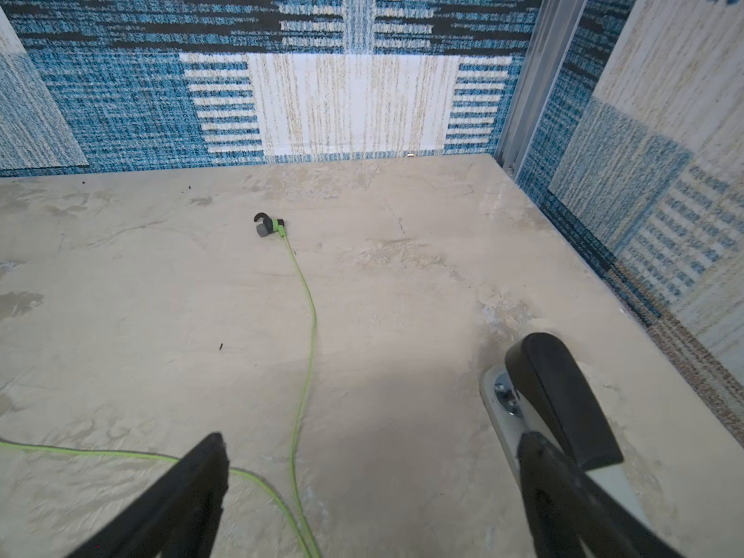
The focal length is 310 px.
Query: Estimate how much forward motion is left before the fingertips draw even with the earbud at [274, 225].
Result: 24 cm
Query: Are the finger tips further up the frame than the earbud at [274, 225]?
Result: No
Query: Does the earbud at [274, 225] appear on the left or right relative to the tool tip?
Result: Left
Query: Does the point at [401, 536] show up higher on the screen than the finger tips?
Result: No
